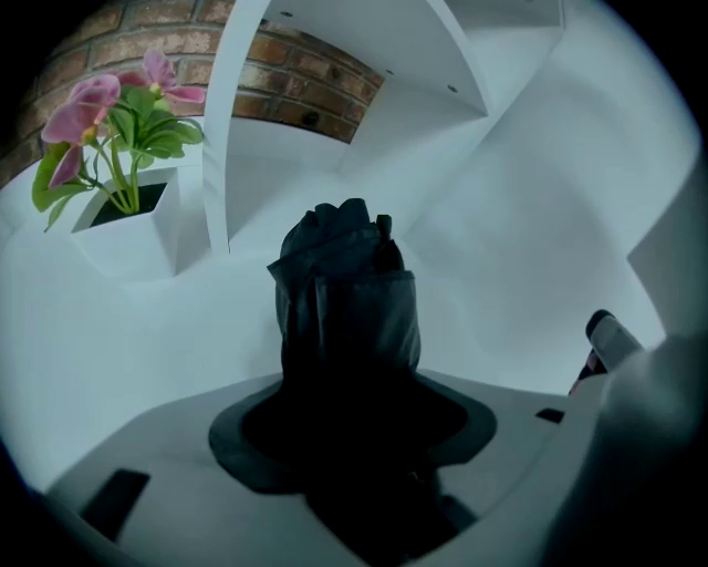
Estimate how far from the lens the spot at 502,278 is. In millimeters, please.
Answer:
318 mm
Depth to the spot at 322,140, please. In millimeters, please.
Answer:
278 mm
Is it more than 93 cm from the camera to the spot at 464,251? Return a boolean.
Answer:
false
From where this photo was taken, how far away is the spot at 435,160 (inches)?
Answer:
8.3 in
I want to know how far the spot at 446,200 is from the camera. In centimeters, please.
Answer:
37.7 cm
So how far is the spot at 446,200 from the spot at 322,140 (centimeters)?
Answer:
33.2 cm
